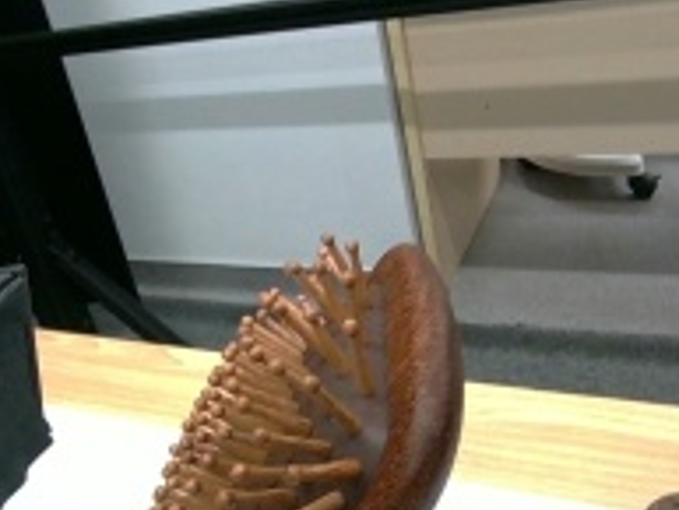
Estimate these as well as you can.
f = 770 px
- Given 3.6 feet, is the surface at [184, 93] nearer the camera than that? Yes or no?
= No
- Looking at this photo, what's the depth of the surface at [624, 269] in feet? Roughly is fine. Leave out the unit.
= 5
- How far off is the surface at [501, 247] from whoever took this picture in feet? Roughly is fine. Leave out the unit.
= 6
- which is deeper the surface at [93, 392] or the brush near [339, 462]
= surface at [93, 392]
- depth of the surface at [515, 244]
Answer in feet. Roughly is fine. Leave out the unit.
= 6
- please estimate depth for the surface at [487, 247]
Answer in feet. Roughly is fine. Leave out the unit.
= 6
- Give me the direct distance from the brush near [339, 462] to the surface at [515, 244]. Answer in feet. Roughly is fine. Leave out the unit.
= 6
